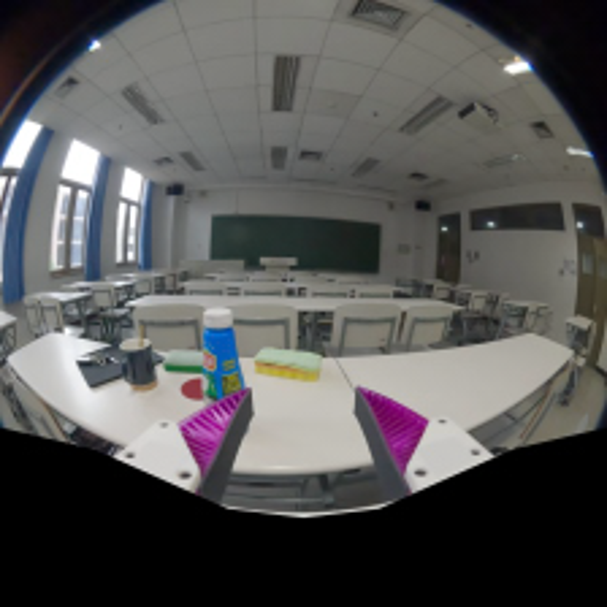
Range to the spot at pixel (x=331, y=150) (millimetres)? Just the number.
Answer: 3440
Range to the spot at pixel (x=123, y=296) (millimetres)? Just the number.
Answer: 2397
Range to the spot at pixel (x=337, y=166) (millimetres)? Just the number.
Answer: 4229
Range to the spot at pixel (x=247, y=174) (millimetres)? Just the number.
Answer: 4762
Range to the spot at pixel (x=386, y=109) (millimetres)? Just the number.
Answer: 1963
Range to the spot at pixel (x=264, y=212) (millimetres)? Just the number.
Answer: 5678
